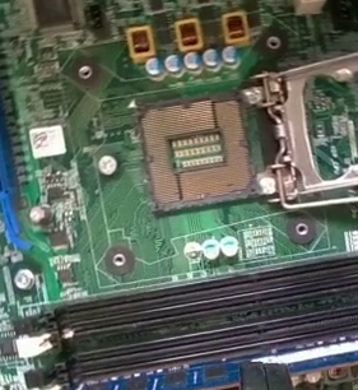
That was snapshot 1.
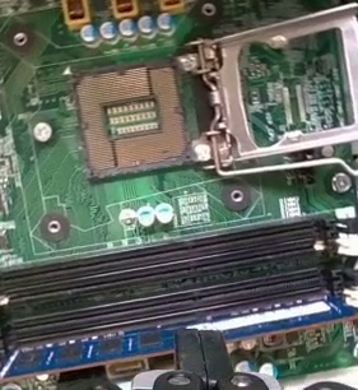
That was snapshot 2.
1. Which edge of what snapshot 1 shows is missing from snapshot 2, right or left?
left
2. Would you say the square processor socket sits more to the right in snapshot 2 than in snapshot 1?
no
